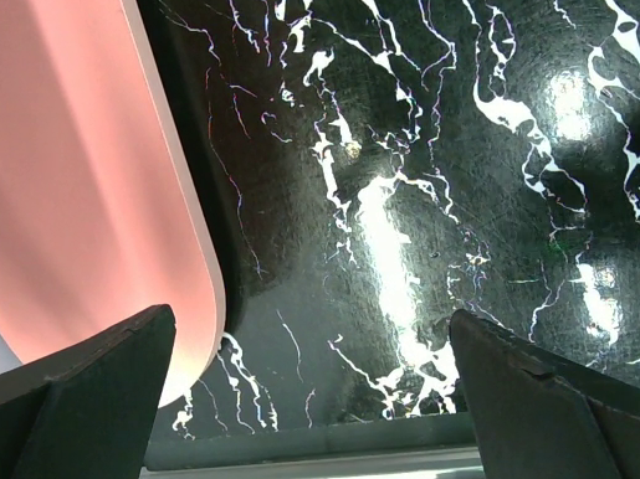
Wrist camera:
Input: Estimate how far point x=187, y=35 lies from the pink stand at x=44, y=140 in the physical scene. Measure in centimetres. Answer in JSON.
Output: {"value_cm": 10.9}
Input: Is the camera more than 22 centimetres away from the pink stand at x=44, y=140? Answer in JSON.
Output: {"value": true}
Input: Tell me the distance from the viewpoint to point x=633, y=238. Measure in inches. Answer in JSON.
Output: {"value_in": 10.1}
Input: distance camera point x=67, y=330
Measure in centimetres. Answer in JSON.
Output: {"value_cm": 32.8}
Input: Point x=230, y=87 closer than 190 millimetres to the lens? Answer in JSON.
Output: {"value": false}
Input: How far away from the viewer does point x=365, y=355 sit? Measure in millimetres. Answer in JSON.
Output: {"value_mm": 311}
